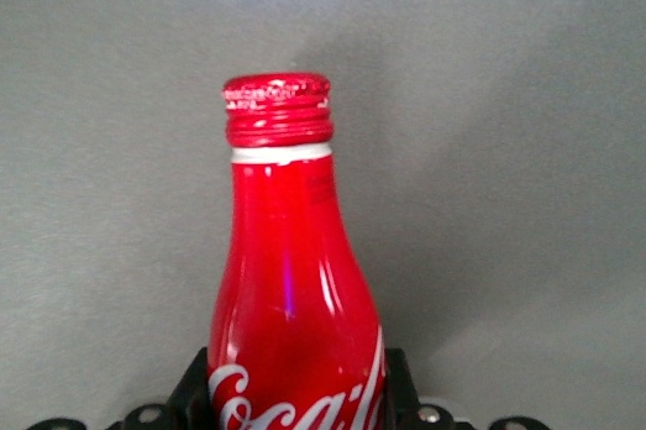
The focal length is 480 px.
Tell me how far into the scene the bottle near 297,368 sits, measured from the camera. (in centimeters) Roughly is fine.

about 11 centimetres

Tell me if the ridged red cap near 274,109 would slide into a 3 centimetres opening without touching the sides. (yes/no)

yes

